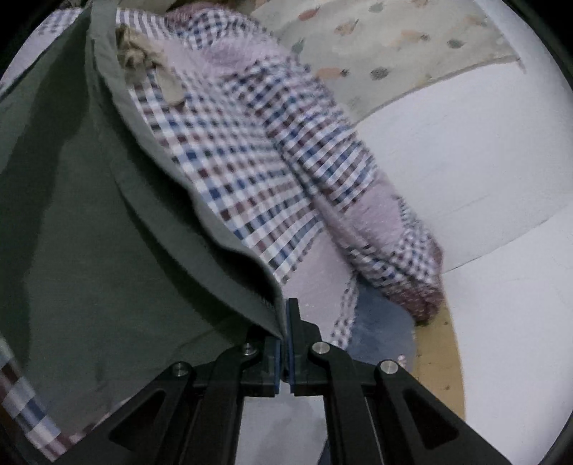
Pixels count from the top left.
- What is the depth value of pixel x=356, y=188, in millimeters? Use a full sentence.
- In this image, the depth of pixel x=356, y=188 is roughly 717 millimeters.
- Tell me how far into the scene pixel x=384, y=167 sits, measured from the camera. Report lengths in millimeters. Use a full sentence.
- From where the picture was taken, pixel x=384, y=167 is about 1055 millimeters away.
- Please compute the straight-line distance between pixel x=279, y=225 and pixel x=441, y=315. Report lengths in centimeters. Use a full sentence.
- The real-world distance between pixel x=279, y=225 and pixel x=441, y=315 is approximately 93.9 centimeters.
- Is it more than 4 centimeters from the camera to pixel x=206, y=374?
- Yep
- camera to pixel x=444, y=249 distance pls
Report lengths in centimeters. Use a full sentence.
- The z-distance from the camera to pixel x=444, y=249 is 109.3 centimeters.
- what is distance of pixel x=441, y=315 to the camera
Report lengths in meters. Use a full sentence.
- The distance between the lens and pixel x=441, y=315 is 0.859 meters.
